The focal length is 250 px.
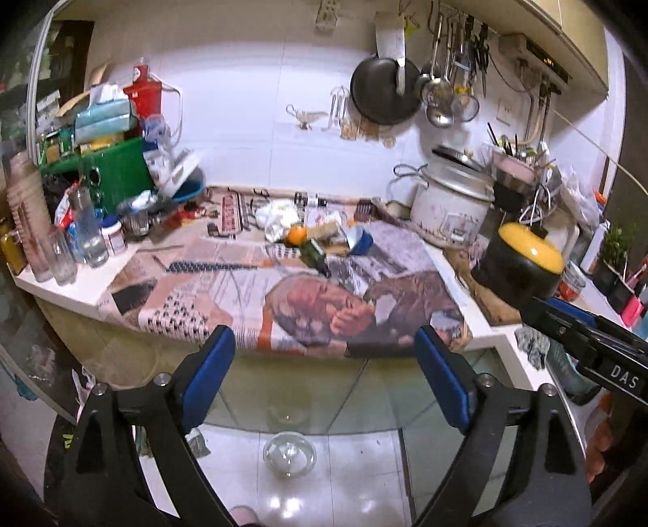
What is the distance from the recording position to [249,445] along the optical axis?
2.492 ft

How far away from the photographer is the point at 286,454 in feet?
2.282

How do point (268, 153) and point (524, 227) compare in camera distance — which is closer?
point (524, 227)

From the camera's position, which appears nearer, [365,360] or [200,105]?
[365,360]

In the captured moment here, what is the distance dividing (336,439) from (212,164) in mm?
1155

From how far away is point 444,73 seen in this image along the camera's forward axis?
512 mm

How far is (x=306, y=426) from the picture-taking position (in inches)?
28.72

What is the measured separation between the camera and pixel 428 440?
2.141ft

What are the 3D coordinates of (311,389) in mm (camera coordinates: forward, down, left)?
(523, 297, 31)

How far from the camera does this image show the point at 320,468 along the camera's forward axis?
2.392 ft

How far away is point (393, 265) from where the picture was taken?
591mm

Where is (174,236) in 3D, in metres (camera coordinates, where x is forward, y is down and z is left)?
(0.556, -0.065, 0.388)

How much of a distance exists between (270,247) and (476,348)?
529mm

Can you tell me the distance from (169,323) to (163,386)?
366 mm

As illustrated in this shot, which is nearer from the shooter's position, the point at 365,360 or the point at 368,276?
the point at 365,360

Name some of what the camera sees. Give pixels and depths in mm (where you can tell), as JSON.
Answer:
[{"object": "pan", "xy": [382, 91], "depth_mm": 569}, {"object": "yellow lid", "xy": [531, 247], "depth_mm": 444}, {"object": "rice cooker", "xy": [450, 202], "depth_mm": 613}, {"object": "green box", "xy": [118, 170]}, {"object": "newspaper-covered counter", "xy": [226, 283], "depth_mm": 454}, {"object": "blue cup", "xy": [360, 240], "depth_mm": 567}]

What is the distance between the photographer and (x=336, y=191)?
0.827 meters

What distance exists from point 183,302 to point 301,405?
1.386 feet
